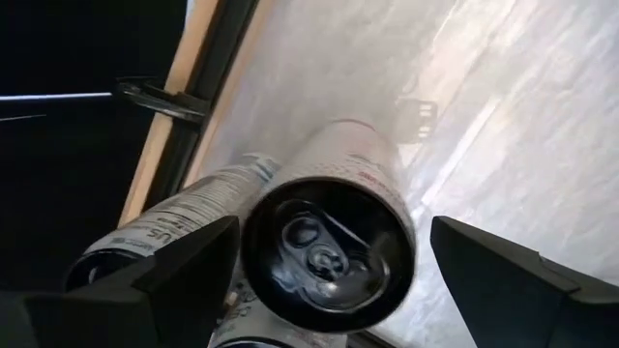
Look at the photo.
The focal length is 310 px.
Operator: Compared with the point at [380, 299], is the point at [595, 159] closer to the camera?
[A] Yes
[B] No
Robot: B
Operator: Tell me the distance between the point at [458, 246] and the point at [513, 146].
[A] 586 mm
[B] 160 mm
[C] 380 mm
[D] 247 mm
Robot: B
Operator: Can you tell how far the point at [366, 30] is from the camera?
[A] 1339 mm
[B] 721 mm
[C] 209 mm
[D] 388 mm
Robot: C
Operator: At what distance from the camera does the point at [206, 148] appear?
[A] 1727 mm
[B] 481 mm
[C] 254 mm
[D] 912 mm
Robot: C
Operator: How far is the point at [293, 108] located from the point at [380, 299]?
[A] 251 mm
[B] 168 mm
Robot: B
Operator: Out of the point at [458, 246] and the point at [513, 146], which one is the farther away?
[A] the point at [513, 146]
[B] the point at [458, 246]
Robot: A
Operator: Tell me if the point at [293, 108] is nearer to the camera than 390 mm.
[A] Yes
[B] No
Robot: A
